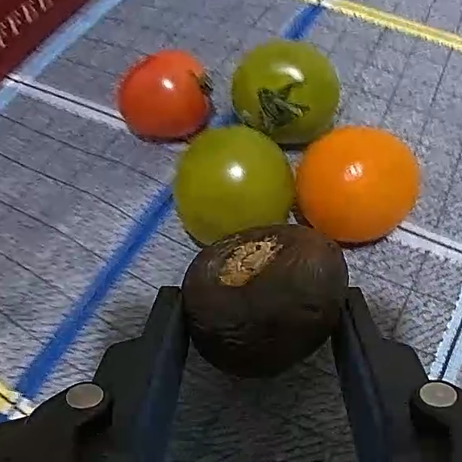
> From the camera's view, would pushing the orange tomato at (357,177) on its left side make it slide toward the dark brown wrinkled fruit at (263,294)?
no
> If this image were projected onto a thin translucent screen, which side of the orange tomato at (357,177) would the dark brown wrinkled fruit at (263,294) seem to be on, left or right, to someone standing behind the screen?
right
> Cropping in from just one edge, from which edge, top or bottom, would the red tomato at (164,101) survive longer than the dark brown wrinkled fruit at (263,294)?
bottom
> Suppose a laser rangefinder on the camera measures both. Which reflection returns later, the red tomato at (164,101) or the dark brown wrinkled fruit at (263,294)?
the red tomato
